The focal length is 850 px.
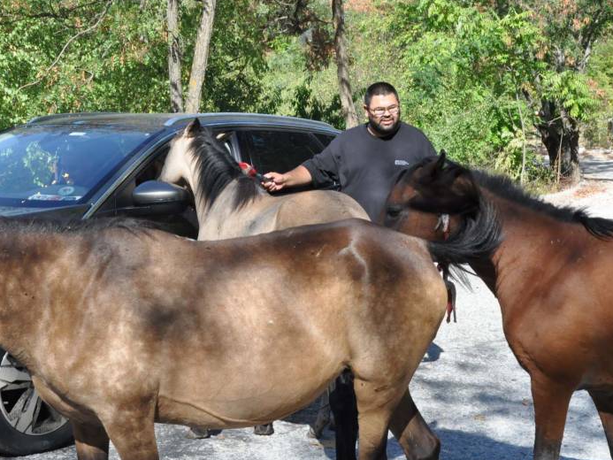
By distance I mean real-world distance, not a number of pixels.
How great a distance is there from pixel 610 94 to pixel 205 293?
2420cm

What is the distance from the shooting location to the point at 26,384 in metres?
5.10

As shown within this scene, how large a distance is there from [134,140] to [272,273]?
117 inches

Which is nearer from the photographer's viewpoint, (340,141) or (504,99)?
(340,141)

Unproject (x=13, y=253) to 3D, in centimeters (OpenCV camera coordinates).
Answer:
(-118, 9, 343)

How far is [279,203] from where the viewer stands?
5382 mm

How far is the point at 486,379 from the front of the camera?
718 centimetres

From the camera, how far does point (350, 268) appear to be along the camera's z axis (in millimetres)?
3710

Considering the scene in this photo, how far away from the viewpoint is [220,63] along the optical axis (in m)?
22.4

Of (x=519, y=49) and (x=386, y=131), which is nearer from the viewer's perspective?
(x=386, y=131)

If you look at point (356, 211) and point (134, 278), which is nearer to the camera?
point (134, 278)

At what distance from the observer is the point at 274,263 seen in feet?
12.0

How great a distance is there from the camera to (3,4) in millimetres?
17224

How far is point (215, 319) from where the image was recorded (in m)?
3.48

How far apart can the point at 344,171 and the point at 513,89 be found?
19005 millimetres

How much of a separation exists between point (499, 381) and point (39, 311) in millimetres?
4690

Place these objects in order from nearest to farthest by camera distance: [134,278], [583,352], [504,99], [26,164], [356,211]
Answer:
[134,278]
[583,352]
[356,211]
[26,164]
[504,99]

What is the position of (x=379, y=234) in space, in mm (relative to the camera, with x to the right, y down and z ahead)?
(332, 22, 3879)

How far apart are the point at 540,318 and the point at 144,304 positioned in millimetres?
1986

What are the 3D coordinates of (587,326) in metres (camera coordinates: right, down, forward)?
(1.36, 0.47, 4.10)

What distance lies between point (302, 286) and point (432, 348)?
4912 millimetres

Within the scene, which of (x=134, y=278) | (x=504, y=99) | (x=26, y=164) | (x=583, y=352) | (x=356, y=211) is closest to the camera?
(x=134, y=278)

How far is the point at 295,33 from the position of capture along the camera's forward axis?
22.7 meters
